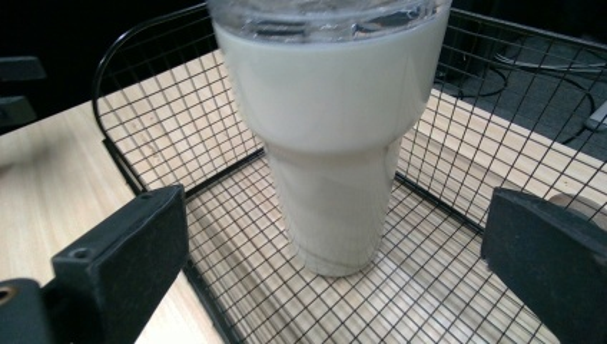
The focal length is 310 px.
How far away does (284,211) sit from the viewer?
0.680 ft

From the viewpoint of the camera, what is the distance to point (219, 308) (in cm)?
23.5

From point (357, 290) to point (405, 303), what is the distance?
0.036 m

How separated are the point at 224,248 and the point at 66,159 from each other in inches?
10.10

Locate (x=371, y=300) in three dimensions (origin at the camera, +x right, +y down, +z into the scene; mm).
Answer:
(52, 97, 234)

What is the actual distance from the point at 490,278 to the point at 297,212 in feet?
0.542

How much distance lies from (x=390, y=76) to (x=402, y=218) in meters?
0.196

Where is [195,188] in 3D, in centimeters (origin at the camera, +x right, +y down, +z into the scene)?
(-11.3, 1.8, 32.6)

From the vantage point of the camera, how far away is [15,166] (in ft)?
1.239

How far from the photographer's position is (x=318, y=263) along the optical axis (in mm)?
229

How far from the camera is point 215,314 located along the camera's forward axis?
22.1cm

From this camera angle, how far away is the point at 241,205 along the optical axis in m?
0.307

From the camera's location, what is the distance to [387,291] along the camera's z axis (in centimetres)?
23.7

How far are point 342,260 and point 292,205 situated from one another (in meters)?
0.066

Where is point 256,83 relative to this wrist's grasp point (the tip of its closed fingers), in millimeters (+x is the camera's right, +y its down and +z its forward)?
(-26, -40, 7)

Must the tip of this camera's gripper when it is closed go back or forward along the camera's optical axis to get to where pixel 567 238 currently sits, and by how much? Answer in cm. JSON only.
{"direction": "back", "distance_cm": 4.7}

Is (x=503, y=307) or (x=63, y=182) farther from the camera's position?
(x=63, y=182)

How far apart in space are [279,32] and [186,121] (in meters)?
0.346

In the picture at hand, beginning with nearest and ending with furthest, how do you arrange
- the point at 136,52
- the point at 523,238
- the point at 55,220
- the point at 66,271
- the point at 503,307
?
the point at 66,271
the point at 523,238
the point at 503,307
the point at 55,220
the point at 136,52

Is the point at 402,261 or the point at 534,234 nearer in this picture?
the point at 534,234

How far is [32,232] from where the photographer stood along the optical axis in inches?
12.05

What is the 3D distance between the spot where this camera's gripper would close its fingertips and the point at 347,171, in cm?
3.9

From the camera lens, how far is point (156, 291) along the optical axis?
0.075 m

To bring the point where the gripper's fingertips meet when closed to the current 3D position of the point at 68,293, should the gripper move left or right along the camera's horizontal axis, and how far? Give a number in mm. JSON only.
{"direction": "left", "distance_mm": 51}

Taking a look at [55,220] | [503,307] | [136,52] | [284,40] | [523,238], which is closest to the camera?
[523,238]

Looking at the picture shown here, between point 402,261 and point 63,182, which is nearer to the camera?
point 402,261

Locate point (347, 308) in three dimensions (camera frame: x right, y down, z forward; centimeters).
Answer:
(3.3, 10.2, 23.1)
